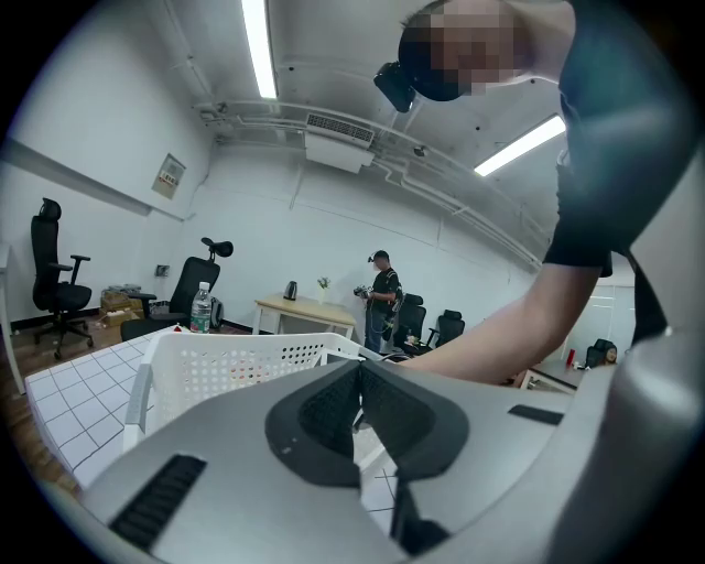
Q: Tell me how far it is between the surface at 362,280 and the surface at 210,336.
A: approximately 2.47 meters
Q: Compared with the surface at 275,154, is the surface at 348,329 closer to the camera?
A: yep
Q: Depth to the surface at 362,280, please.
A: approximately 2.65 meters
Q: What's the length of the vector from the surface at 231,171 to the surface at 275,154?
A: approximately 0.82 meters
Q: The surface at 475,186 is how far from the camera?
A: approximately 2.48 meters
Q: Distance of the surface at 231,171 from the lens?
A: approximately 2.15 meters
